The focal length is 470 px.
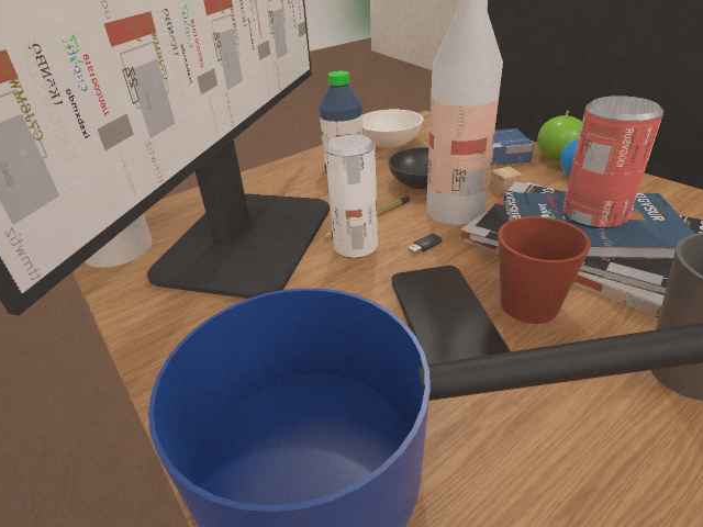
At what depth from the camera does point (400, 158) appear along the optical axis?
2.373 ft

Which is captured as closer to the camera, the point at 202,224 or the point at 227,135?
the point at 227,135

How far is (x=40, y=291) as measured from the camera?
0.30 metres

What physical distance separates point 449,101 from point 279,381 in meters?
0.35

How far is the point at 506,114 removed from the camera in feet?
3.13

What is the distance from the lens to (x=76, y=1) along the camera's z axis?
1.015 feet

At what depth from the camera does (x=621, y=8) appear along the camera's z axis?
724 mm

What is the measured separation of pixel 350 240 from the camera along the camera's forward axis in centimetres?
53.5

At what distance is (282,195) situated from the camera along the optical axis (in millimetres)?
699

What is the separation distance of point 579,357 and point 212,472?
25.8cm

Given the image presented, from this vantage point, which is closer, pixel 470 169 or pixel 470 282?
pixel 470 282

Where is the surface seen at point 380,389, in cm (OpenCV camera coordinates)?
(2.3, 10.2, 38.1)

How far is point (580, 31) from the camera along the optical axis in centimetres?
78.3

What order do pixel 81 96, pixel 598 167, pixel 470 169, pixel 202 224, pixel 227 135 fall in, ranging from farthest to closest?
pixel 202 224, pixel 470 169, pixel 227 135, pixel 598 167, pixel 81 96

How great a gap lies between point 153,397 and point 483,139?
44.0 centimetres

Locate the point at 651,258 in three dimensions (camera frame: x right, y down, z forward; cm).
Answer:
(30.2, -0.5, 48.3)

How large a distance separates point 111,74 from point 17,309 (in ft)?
0.60
